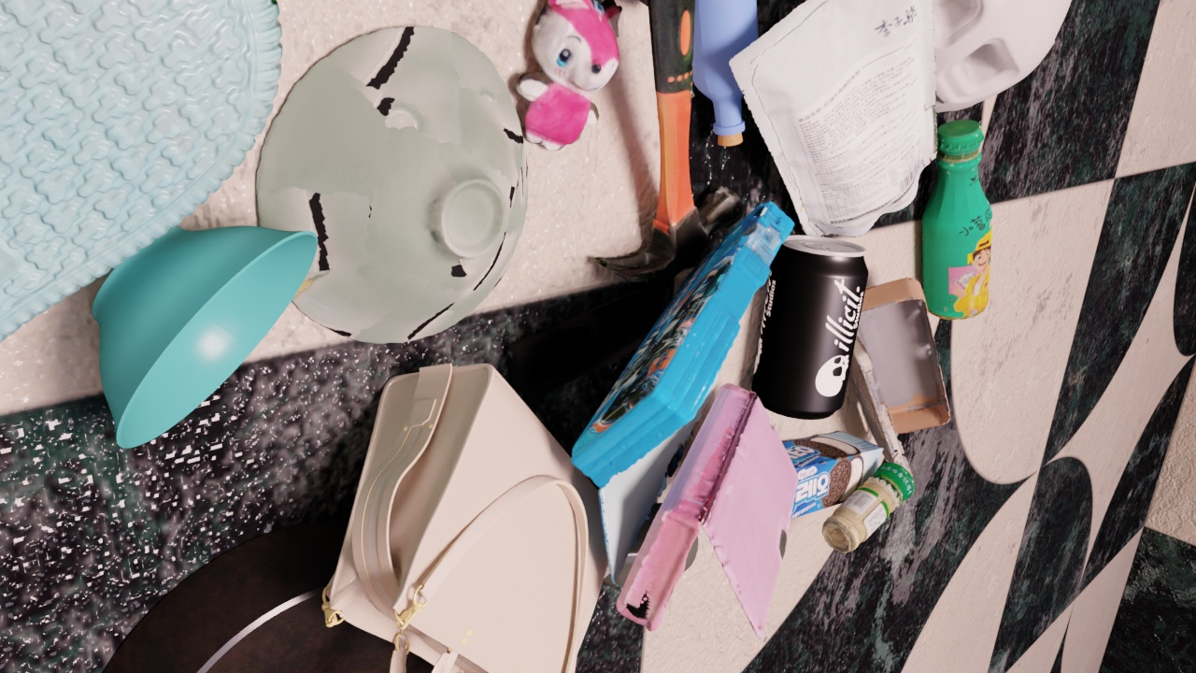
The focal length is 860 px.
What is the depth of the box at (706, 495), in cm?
61.5
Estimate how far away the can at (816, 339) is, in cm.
73.7
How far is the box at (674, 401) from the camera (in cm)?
58.3
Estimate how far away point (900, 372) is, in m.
0.83
